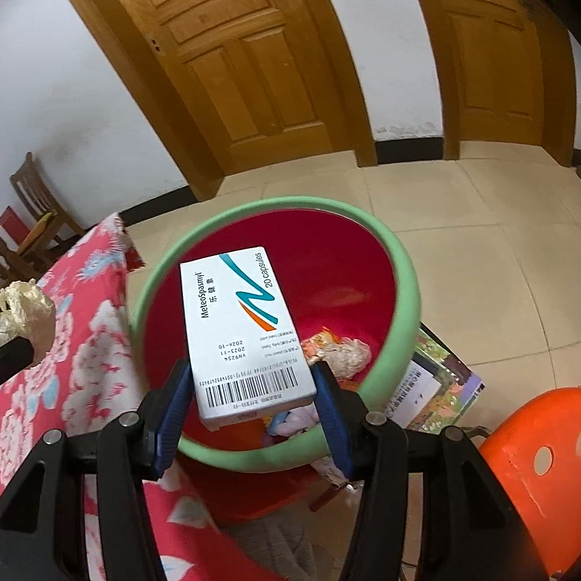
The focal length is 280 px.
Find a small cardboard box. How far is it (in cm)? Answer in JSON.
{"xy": [250, 370], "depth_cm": 11.1}
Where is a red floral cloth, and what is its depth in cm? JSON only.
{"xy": [84, 384], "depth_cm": 19.2}
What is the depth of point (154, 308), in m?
0.268
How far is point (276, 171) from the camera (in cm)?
137.0
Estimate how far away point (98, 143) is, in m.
1.208
